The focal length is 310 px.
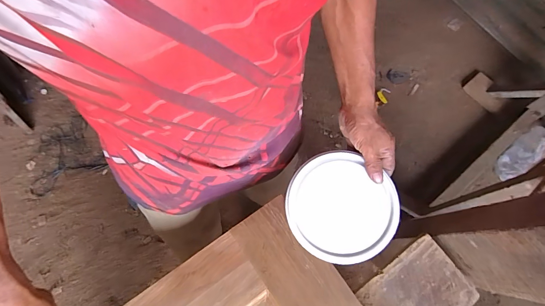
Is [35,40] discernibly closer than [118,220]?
Yes

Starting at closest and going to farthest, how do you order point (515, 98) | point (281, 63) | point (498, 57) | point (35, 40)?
point (35, 40) → point (281, 63) → point (515, 98) → point (498, 57)

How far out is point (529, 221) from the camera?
14.31 inches

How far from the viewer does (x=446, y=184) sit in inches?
48.25

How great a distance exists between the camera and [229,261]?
495 millimetres

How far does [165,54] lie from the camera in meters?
0.238

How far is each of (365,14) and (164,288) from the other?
49.9cm

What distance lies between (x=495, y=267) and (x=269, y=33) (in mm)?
464

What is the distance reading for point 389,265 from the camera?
20.69 inches

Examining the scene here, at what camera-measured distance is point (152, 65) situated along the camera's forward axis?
0.245 meters

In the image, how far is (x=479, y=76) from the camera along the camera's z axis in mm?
1484

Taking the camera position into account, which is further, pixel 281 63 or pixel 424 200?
pixel 424 200

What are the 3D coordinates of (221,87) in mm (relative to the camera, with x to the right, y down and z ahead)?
(-49, -62, 295)

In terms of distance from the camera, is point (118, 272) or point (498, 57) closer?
point (118, 272)

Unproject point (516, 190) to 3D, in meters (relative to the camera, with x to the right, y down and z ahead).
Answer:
(0.514, 0.079, 0.659)

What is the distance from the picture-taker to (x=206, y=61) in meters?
0.258

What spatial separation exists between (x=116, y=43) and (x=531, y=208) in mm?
493

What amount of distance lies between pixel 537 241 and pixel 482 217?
11.7cm

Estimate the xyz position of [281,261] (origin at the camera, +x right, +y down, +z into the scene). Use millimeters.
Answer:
(15, 173, 495)

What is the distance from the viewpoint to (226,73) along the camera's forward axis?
279 mm

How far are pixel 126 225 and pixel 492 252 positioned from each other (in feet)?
4.070

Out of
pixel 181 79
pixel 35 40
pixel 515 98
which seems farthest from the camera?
pixel 515 98

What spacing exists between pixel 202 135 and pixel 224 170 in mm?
91
